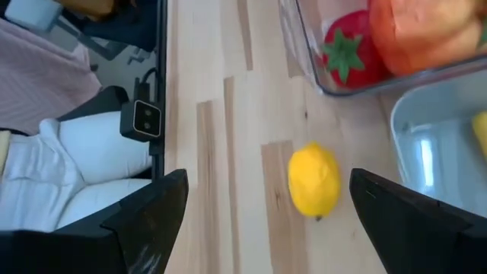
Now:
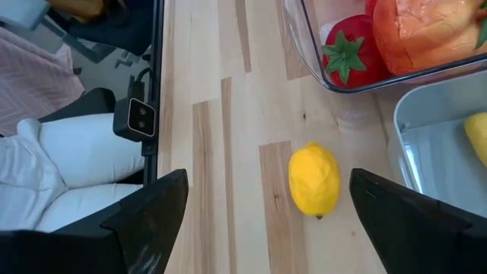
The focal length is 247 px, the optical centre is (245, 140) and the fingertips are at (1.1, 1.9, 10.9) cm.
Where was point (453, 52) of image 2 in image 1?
[452, 51]
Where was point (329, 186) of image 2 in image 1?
[328, 187]
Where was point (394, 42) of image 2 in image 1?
[390, 41]
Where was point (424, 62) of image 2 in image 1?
[423, 62]
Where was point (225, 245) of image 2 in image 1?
[229, 243]
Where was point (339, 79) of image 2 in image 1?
[339, 79]
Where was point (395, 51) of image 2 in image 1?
[392, 51]
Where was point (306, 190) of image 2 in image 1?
[305, 192]
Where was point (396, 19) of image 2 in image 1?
[391, 17]
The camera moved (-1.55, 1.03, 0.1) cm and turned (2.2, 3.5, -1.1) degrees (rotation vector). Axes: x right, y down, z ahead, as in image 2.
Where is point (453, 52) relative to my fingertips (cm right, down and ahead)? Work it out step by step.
In image 1: (452, 51)
Lens distortion: small
Without the rotation = (452, 51) rotated by (-2.2, -3.5, 1.1) degrees = (427, 69)
Disparity in x = 427 − 453 = -26 px
Pixels from centre = 427 − 245 = 182 px
Depth = (focal length × move right − pixels from centre × move ahead) ÷ disparity = (247 × (-1.55) − 182 × 0.1) ÷ (-26) = (-382.85 − 18.2) ÷ (-26) = -401.05 ÷ (-26) = 15.4 cm
Right of the camera ≈ 13.1 cm
Down from the camera ≈ -5.6 cm
Offset = (right, down, depth) − fingertips = (13.1, -5.6, 15.4) − (1.1, 1.9, 10.9) = (12.0, -7.5, 4.5) cm
Between the fingers? no
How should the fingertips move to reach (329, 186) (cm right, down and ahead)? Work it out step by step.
In image 1: (328, 187)
Lens distortion: small
Without the rotation = (328, 187) rotated by (-2.2, -3.5, 1.1) degrees = (311, 197)
Disparity in x = 311 − 329 = -18 px
Pixels from centre = 311 − 245 = 66 px
Depth = (focal length × move right − pixels from centre × move ahead) ÷ disparity = (247 × (-1.55) − 66 × 0.1) ÷ (-18) = (-382.85 − 6.6) ÷ (-18) = -389.45 ÷ (-18) = 21.6 cm
Right of the camera = (x − centre x) × depth ÷ focal length = (329 − 245) × 21.6 ÷ 247 = 7.3 cm
Down from the camera = (y − centre y) × depth ÷ focal length = (186 − 140) × 21.6 ÷ 247 = 4.0 cm
Offset = (right, down, depth) − fingertips = (7.3, 4.0, 21.6) − (1.1, 1.9, 10.9) = (6.2, 2.1, 10.7) cm
Between the fingers? no
